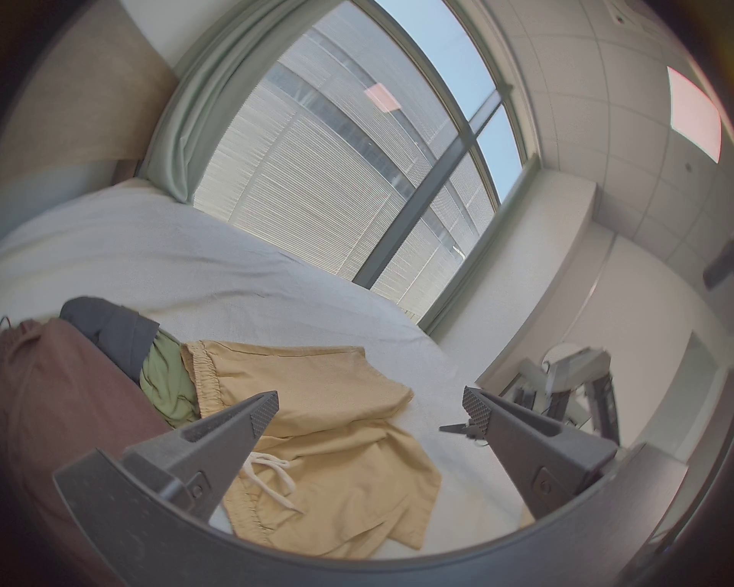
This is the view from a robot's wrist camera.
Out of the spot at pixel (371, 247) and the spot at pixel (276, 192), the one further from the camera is the spot at pixel (371, 247).
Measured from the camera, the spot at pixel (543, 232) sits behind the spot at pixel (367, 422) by 4.2 feet.
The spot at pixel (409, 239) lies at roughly 5.2 feet from the camera.
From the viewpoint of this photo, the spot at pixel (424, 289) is 6.5 feet away.
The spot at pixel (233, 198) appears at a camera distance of 2.8 feet.
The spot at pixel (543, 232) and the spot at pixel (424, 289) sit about 4.9 feet from each other.
